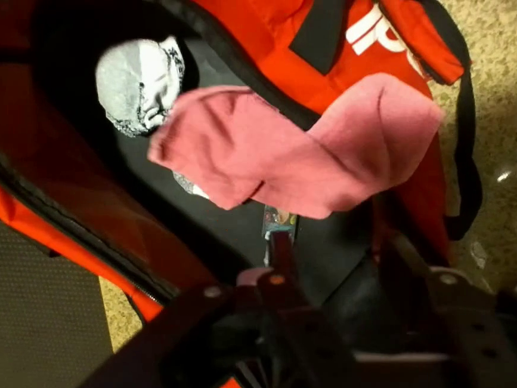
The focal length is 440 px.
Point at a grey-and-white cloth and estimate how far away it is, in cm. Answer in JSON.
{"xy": [141, 66], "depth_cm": 38.4}
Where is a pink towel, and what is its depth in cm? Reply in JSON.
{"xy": [225, 141], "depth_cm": 38.6}
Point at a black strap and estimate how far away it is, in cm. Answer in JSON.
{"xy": [318, 36], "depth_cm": 31.8}
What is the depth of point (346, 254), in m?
0.481
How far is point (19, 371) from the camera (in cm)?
189.7
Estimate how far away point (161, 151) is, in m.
0.407
